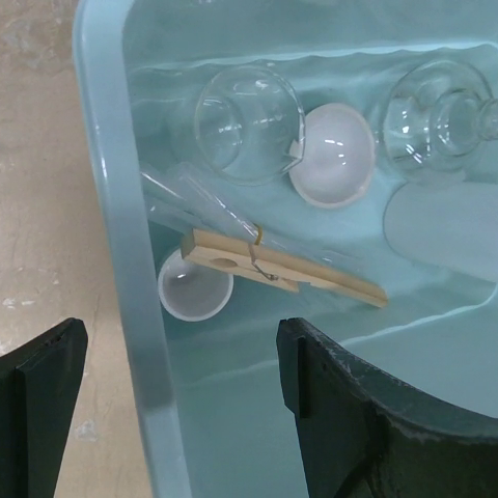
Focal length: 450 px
- If the gripper stays where it is, which is farther from its fingertips, the wooden clip at (215, 251) or the small cup at (239, 125)?
= small cup
- In which horizontal direction must the white bowl at (331, 175) be translated to be centred in the frame?
= left
- Vertically in the image, from the white bowl at (331, 175) to the wooden clip at (215, 251): up or down?
= down
- Would the fingertips go beyond being level with the white bowl at (331, 175) if the gripper moved 7 cm the way it points?
= No
